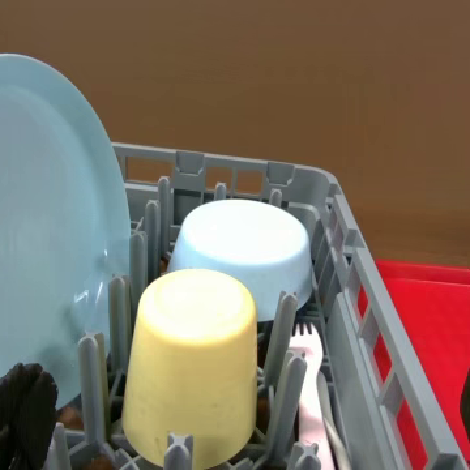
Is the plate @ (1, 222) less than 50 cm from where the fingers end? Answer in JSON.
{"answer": true}
